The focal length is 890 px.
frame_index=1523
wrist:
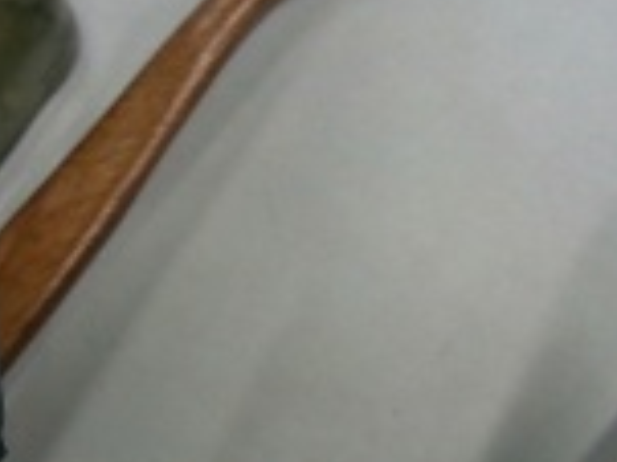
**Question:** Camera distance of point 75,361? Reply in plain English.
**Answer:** 14.1 cm or so.

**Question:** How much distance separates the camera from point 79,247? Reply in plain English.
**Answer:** 14.2 cm.

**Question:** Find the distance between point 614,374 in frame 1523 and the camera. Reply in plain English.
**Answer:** 14.0 cm or so.

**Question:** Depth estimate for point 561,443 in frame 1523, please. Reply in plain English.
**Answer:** Point 561,443 in frame 1523 sits about 13.6 cm away.

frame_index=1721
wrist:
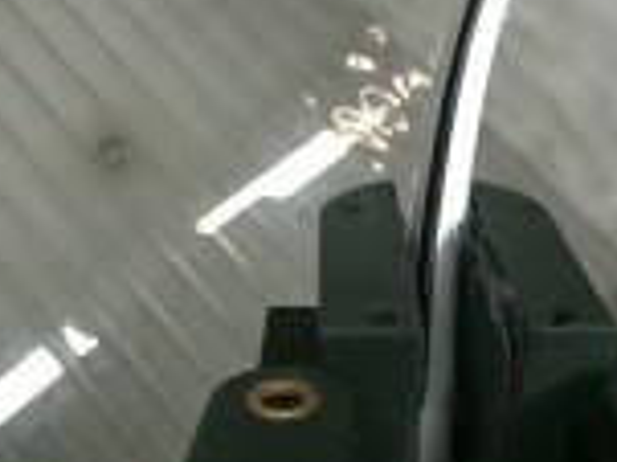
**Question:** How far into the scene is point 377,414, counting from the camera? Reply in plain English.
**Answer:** 6.8 cm, roughly.

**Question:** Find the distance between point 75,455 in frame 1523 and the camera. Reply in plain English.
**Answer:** 13.6 cm or so.

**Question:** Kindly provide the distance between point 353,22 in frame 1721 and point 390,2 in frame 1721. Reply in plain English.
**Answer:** approx 1.1 cm

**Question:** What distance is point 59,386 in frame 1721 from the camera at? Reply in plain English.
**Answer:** That's 18.5 cm.

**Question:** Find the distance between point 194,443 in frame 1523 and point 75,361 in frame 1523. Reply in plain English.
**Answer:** Straight line: 2.3 cm.

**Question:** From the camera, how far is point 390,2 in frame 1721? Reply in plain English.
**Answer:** 22.0 cm from the camera.

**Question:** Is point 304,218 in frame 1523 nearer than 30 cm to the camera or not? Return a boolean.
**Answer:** True

